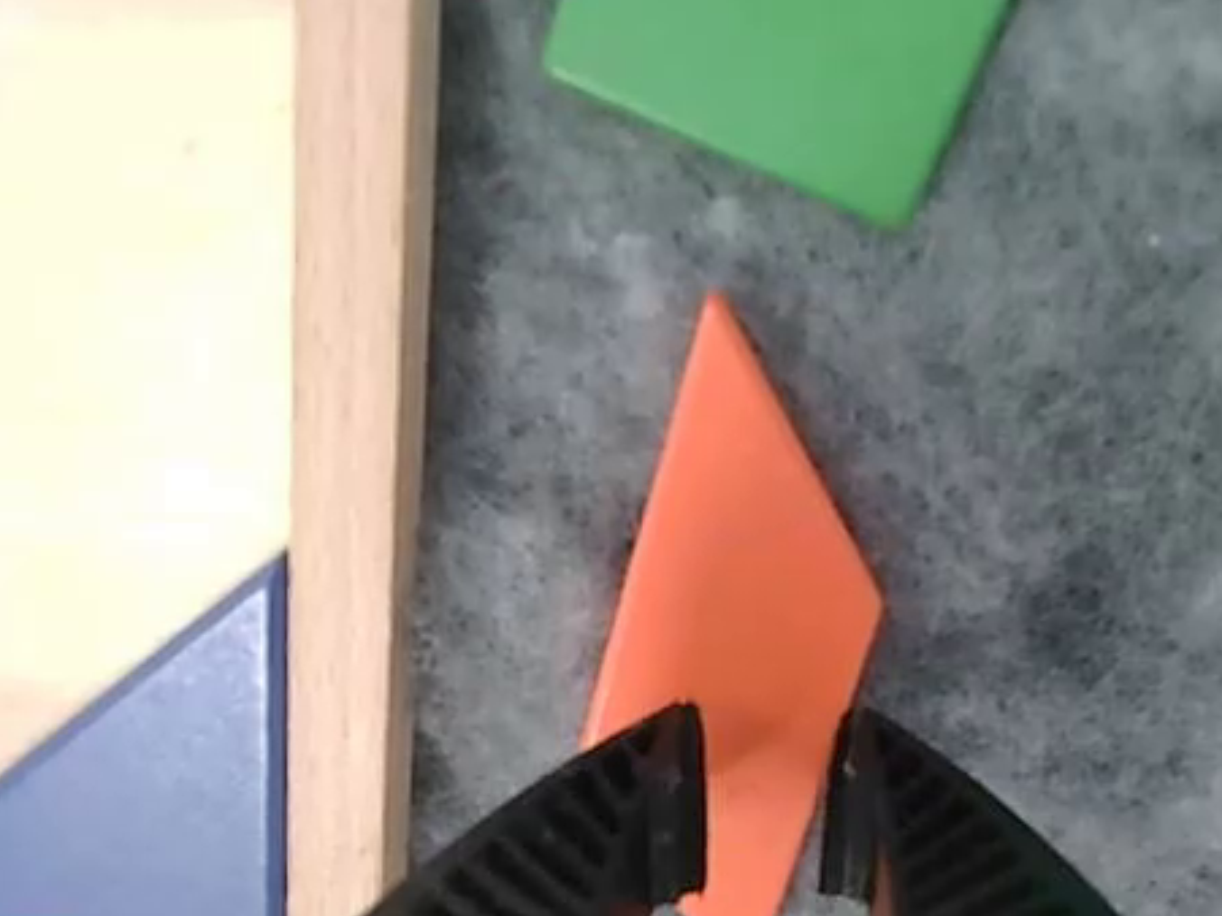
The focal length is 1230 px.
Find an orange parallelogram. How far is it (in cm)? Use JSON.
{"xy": [746, 584], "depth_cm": 12.6}
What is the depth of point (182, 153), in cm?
11.8
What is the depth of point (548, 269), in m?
0.123
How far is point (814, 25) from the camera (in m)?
0.109
